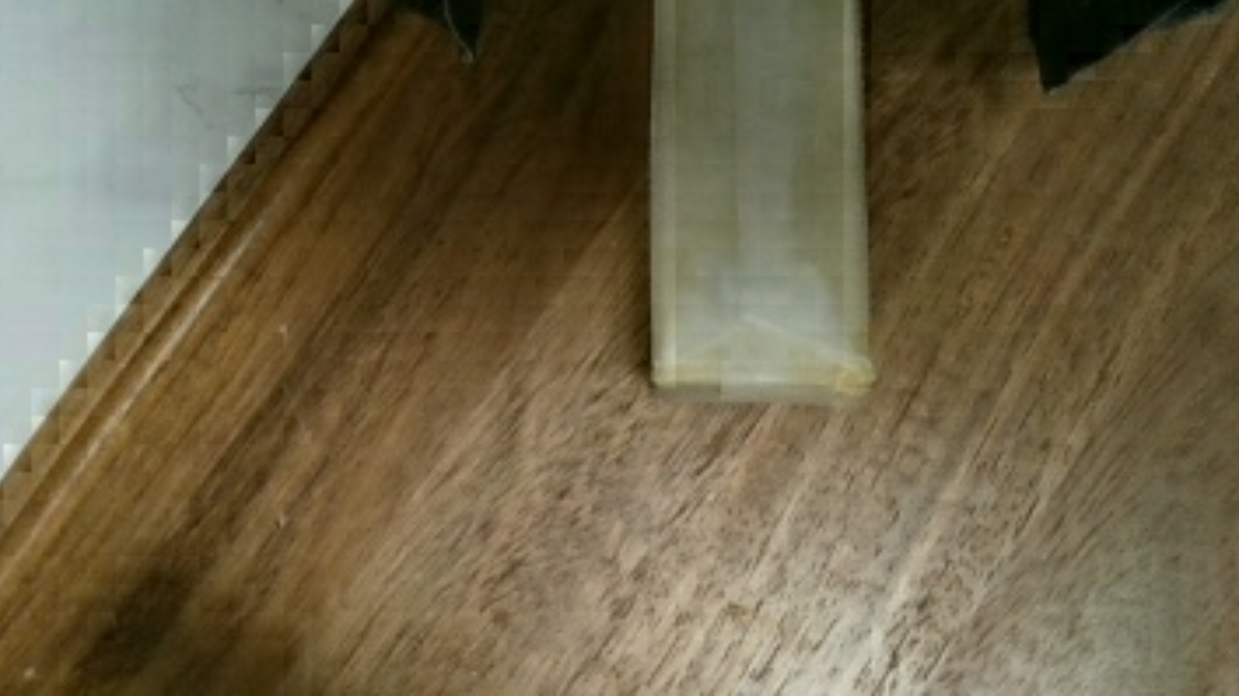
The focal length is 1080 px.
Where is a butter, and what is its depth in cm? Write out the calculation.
Pixel: (757, 155)
Endpoints: (652, 129), (862, 129)
Size in pixels = 862 - 652 = 210 px
Physical size ~ 3.1 cm
Depth = focal length * physical size / size in pixels = 1080 * 3.1 / 210 = 15.9 cm
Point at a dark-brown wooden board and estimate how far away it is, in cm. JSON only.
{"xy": [481, 522], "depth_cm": 19.0}
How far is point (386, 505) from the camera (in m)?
0.193
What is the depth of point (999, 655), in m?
0.174
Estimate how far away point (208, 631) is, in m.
0.193
